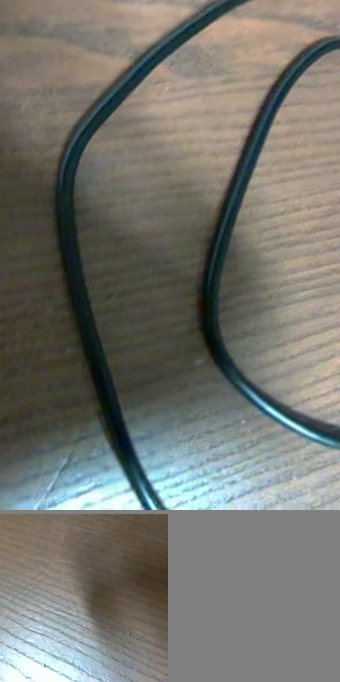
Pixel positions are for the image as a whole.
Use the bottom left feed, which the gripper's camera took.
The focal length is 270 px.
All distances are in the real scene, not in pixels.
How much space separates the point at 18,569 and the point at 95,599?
57mm

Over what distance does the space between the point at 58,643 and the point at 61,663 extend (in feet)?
0.042

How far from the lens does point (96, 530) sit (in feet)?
0.574

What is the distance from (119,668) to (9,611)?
8.1cm

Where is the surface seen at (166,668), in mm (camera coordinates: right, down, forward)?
(49, 41, 167)

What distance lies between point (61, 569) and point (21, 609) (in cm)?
3.8

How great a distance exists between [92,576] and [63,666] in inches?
2.37

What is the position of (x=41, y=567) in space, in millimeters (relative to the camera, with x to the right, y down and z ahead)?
(-28, -20, 182)

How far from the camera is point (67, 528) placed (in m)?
0.178

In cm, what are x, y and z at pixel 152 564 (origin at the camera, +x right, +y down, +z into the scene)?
(4.2, -2.1, 16.9)

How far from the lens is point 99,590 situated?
17.4cm

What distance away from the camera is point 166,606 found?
0.167m

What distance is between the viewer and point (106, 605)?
174 millimetres

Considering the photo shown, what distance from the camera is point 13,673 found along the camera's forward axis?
0.185 meters

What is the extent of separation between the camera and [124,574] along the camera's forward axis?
17.2 centimetres

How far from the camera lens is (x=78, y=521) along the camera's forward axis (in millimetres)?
177

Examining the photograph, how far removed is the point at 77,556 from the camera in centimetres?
17.7
